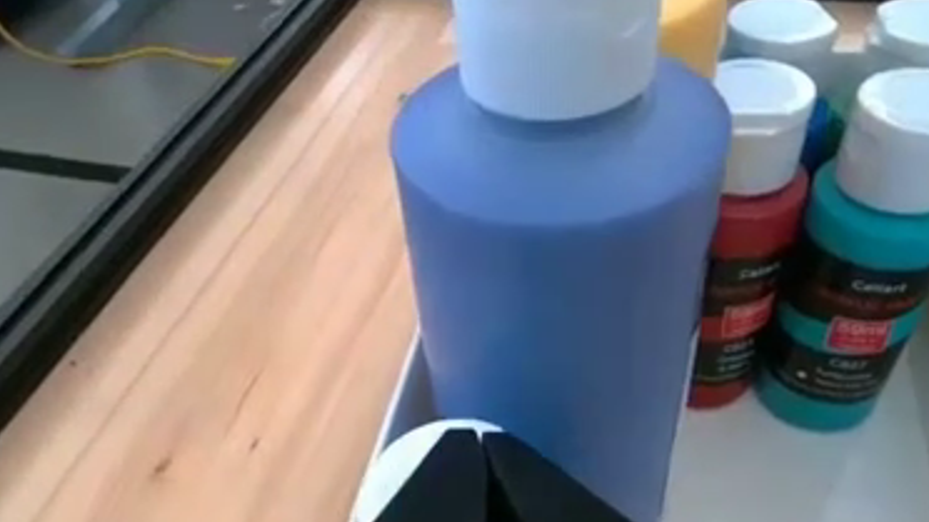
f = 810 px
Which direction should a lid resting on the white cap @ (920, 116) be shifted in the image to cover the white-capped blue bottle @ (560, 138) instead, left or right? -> left
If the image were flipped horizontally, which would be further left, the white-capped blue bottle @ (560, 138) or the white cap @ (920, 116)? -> the white cap
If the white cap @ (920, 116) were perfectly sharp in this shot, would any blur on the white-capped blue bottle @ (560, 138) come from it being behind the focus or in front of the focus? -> in front of the focus
